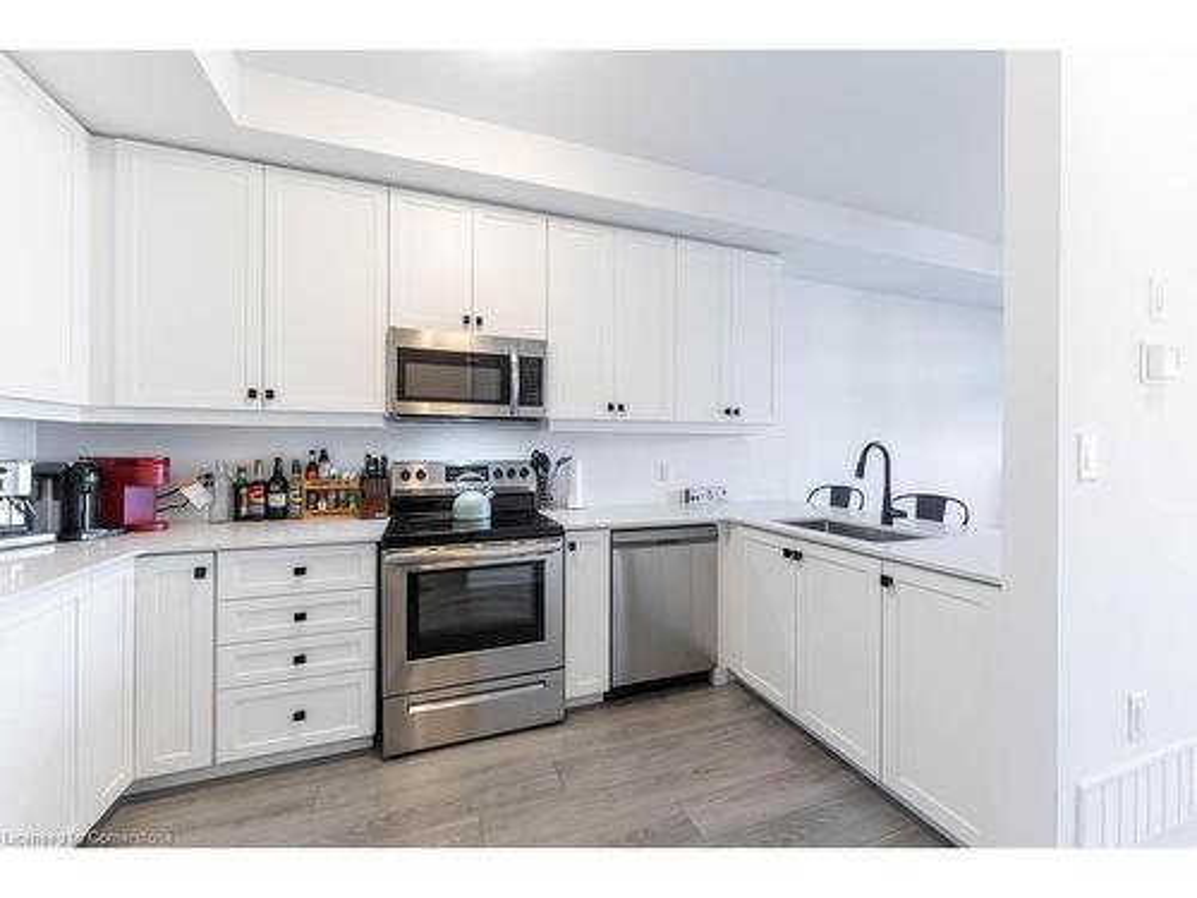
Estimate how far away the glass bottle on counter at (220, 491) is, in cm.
239.6
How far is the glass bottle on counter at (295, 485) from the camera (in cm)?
248.0
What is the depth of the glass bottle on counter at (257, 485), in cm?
240.8
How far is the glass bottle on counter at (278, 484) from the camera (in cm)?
243.6
